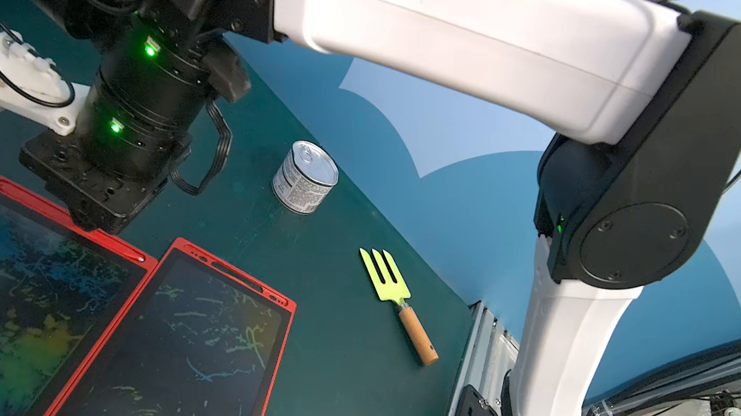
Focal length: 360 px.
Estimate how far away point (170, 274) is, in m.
0.34
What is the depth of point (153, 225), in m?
0.35
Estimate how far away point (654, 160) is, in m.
0.16
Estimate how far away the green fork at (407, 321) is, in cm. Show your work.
Real size ≈ 17.7 cm
Opposite edges: (372, 250), (429, 364)
Apparent size = sqrt((429 - 372)^2 + (364 - 250)^2) = 127 px
Depth = focal length * real size / apparent size = 360 * 17.7 / 127 = 50.2 cm
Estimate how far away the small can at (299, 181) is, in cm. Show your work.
Real size ≈ 8.8 cm
Opposite edges: (283, 203), (324, 151)
Apparent size = sqrt((324 - 283)^2 + (203 - 151)^2) = 66 px
Depth = focal length * real size / apparent size = 360 * 8.8 / 66 = 48.0 cm
